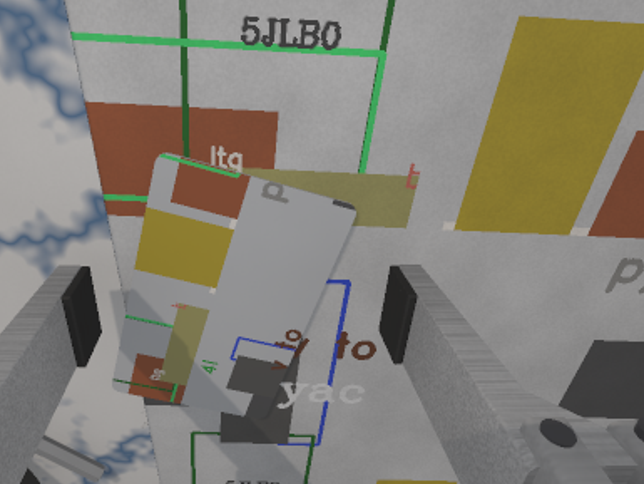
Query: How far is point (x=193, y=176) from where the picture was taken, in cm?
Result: The camera sees point (x=193, y=176) at a depth of 10 centimetres.
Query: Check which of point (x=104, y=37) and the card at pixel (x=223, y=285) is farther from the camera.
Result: Of point (x=104, y=37) and the card at pixel (x=223, y=285), the one with the larger depth is the card at pixel (x=223, y=285).
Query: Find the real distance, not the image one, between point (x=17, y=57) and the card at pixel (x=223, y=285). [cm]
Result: The segment joining point (x=17, y=57) and the card at pixel (x=223, y=285) has a length of 8 centimetres.
